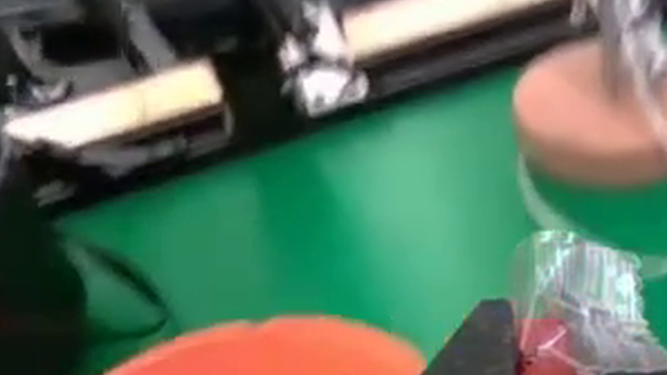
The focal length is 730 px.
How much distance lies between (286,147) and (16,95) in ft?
1.098

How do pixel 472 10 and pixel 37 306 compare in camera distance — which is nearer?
pixel 37 306

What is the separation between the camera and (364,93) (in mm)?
599

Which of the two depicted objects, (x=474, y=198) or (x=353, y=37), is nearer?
(x=474, y=198)

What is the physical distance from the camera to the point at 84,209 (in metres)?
0.608

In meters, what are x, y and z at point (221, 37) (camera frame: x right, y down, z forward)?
(-0.078, -0.108, 0.554)

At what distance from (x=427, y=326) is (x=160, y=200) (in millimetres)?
262

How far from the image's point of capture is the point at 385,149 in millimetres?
567

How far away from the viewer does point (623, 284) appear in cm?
9.5

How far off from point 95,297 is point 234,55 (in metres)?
0.203

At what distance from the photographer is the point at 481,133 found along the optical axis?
54.9 centimetres

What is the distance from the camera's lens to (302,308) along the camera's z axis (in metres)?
0.461

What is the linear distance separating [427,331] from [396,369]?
176mm

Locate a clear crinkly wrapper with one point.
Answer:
(580,302)

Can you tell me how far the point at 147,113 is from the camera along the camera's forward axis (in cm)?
67.2

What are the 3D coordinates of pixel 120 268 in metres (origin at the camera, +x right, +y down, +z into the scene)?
(-0.145, 0.057, 0.537)

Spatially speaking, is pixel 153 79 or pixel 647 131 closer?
pixel 647 131

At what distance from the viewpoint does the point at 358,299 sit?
1.490ft
